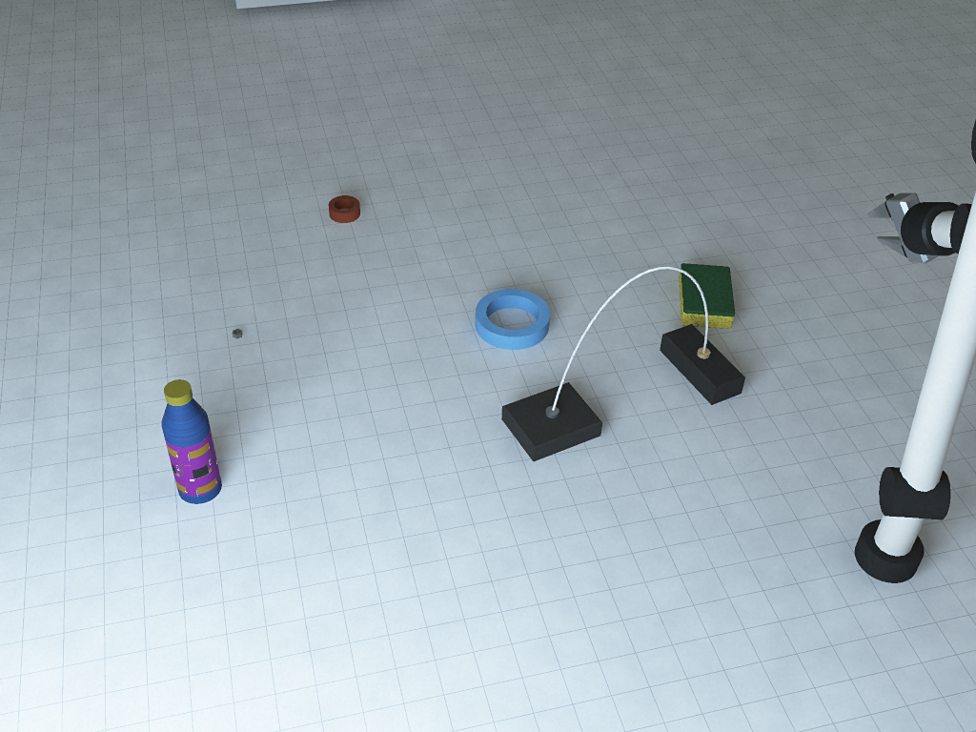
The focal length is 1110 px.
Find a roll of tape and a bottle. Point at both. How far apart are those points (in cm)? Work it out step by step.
Roll of tape: at (344, 213), depth ≈ 176.8 cm
Bottle: at (190, 445), depth ≈ 128.2 cm
Difference across the image ≈ 35.3 cm
Depth difference = 176.8 − 128.2 = 48.6 cm
Distance = √(difference across the image² + depth difference²) = √(35.3² + 48.6²) = 60.1 cm
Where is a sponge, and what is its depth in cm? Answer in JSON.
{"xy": [714, 294], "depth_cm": 162.3}
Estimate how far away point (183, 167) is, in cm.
188.6
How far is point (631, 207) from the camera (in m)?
1.833
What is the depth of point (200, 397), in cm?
148.4
